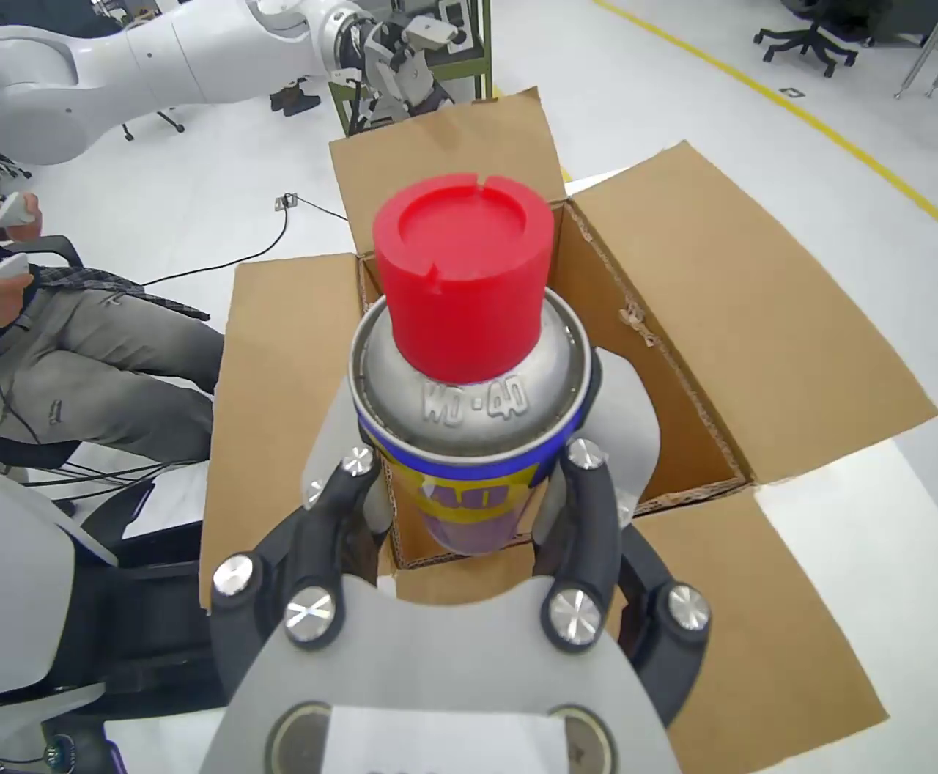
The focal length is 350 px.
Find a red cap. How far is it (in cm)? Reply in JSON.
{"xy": [464, 251], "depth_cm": 6.4}
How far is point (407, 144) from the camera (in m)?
0.351
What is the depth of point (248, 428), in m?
0.265
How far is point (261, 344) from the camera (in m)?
0.302
